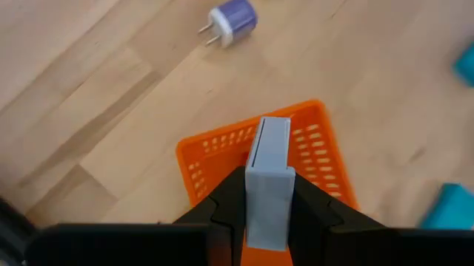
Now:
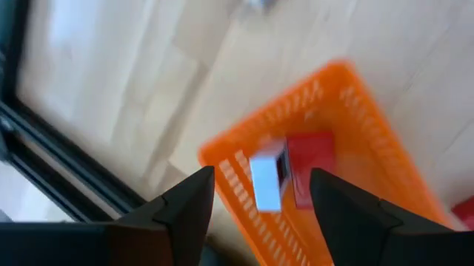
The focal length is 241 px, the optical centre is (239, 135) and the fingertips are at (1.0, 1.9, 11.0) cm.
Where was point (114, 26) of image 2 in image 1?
out of view
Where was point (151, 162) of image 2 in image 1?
[51, 159]
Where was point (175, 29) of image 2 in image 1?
[137, 31]
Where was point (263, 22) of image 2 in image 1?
[222, 57]
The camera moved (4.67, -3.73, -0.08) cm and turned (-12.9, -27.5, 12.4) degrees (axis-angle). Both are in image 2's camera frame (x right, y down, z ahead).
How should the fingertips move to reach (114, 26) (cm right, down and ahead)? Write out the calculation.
Match in image 1: out of view, so can't triangulate
Estimated depth ≈ 24.1 cm
Right of the camera ≈ -12.7 cm
Down from the camera ≈ -11.1 cm
From the fingertips = (right, down, depth) - fingertips = (-12.7, -11.1, 24.1) - (1.0, 1.9, 11.0) = (-13.7, -13.0, 13.1) cm
Between the fingers? no
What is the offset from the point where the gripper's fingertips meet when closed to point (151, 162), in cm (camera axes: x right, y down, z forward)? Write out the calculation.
Match in image 1: (51, 159)
Lens distortion: small
Corrected for the turn = (51, 159) rotated by (12.9, 27.5, -12.4) degrees = (197, 125)
Shift in x = 197 - 151 = 46 px
Pixels from centre = 197 - 239 = -42 px
Depth = (focal length * move right - pixels from centre * move ahead) / shift = (241 * 4.67 - (-42) * (-0.08)) / 46 = (1125.47 - 3.36) / 46 = 1122.11 / 46 = 24.4 cm
Right of the camera = (x - centre x) * depth / focal length = (151 - 239) * 24.4 / 241 = -8.9 cm
Down from the camera = (y - centre y) * depth / focal length = (162 - 135) * 24.4 / 241 = 2.7 cm
From the fingertips = (right, down, depth) - fingertips = (-8.9, 2.7, 24.4) - (1.0, 1.9, 11.0) = (-9.9, 0.8, 13.4) cm
Between the fingers? no
